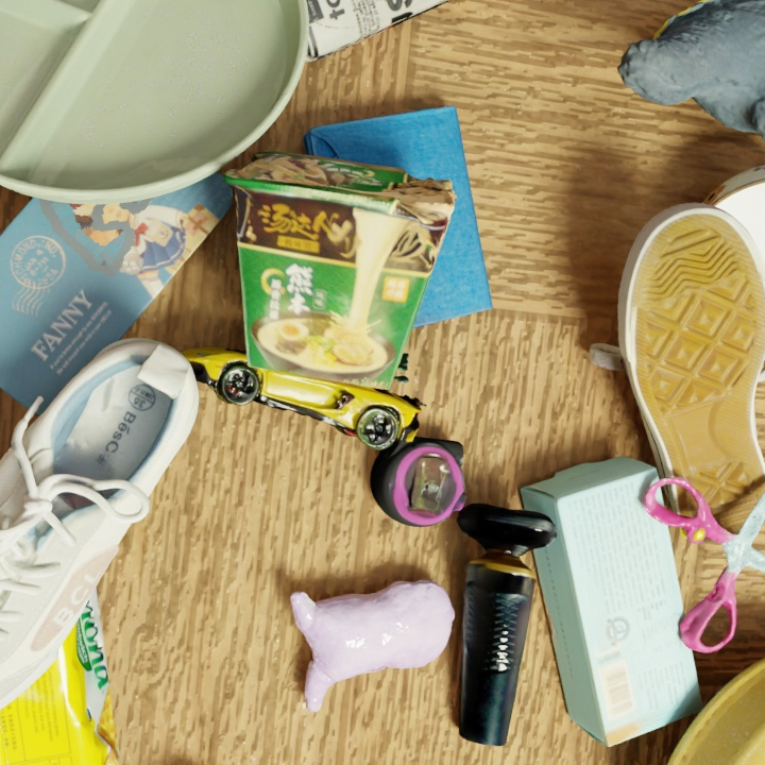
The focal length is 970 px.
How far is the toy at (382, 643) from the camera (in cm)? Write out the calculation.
Opposite edges: (300, 631), (454, 609)
Real size ≈ 9.9 cm
Size in the image = √((454 - 300)² + (631 - 609)²) = 156 px
Distance = focal length · real size / size in the image = 970 · 9.9 / 156 = 61.6 cm
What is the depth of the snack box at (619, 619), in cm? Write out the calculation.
Opposite edges: (587, 462), (643, 734)
Real size ≈ 18.3 cm
Size in the image = √((643 - 587)² + (734 - 462)²) = 278 px
Distance = focal length · real size / size in the image = 970 · 18.3 / 278 = 63.9 cm
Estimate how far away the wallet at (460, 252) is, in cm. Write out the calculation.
Opposite edges: (378, 117), (417, 327)
Real size ≈ 13.3 cm
Size in the image = √((417 - 378)² + (327 - 117)²) = 214 px
Distance = focal length · real size / size in the image = 970 · 13.3 / 214 = 60.3 cm
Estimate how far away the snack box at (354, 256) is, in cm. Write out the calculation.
Opposite edges: (339, 160), (339, 381)
Real size ≈ 12.0 cm
Size in the image = 381 - 160 = 221 px
Distance = focal length · real size / size in the image = 970 · 12.0 / 221 = 52.7 cm
